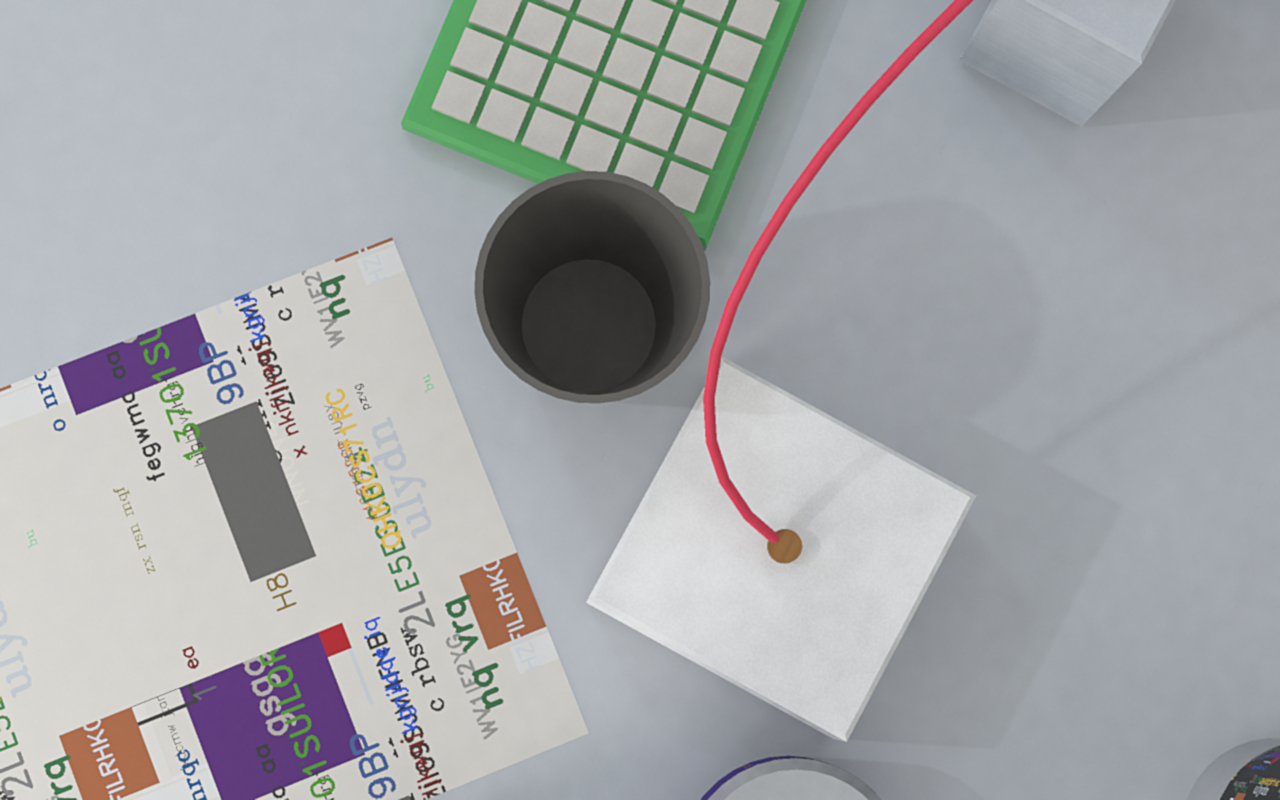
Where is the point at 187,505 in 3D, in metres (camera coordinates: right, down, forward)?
(-0.176, 0.041, 0.856)

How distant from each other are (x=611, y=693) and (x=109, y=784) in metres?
0.20

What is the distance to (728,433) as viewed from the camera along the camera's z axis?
0.82m

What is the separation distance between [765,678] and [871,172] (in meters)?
0.21

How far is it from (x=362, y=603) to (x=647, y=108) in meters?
0.22

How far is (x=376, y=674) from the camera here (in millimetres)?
850

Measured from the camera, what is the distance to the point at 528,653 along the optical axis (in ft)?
2.80

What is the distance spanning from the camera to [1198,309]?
0.88 m

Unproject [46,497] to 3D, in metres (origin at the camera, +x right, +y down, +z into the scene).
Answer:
(-0.231, 0.038, 0.854)

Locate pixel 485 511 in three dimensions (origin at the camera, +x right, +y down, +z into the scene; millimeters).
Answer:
(-60, 44, 860)

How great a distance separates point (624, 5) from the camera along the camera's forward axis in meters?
0.87

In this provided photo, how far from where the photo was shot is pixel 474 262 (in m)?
0.87

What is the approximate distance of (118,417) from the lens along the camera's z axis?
2.818 feet

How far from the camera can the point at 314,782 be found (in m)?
0.84

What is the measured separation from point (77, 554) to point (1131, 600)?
16.23 inches

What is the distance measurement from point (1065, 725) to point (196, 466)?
0.35 meters

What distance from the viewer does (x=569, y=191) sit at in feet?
2.61

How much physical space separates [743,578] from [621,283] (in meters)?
0.13

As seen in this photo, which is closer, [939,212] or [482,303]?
[482,303]
